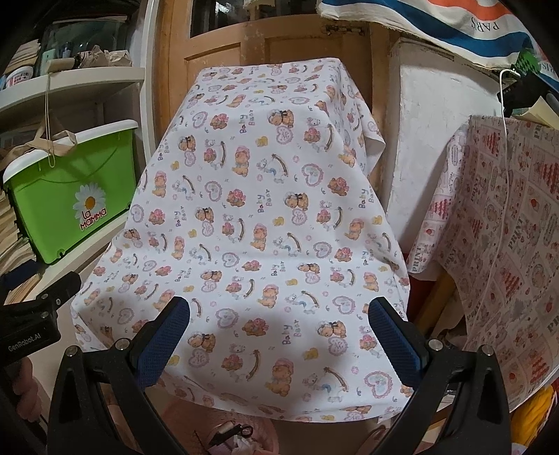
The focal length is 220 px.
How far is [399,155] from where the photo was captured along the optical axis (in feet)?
1.296

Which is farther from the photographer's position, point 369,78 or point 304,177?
point 369,78

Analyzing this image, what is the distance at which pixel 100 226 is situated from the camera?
451 mm

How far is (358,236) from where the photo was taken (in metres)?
0.353

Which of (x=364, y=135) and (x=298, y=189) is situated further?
(x=364, y=135)

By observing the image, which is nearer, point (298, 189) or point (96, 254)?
point (298, 189)

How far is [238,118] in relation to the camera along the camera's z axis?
289 mm

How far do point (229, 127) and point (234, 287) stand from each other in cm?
25.1

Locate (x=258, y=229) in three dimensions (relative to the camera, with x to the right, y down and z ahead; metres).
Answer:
(-0.037, -0.012, 0.365)

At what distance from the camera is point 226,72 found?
41.9 centimetres

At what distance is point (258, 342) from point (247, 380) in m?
0.054

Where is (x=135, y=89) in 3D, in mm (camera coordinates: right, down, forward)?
(-486, -494, 471)

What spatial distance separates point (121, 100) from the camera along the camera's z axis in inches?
19.43

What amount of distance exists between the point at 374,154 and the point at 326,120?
0.816ft

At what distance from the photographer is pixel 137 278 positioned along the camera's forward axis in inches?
13.04

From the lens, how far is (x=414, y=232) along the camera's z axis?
0.465m

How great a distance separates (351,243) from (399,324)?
0.987 ft

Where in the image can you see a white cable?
[506,149]
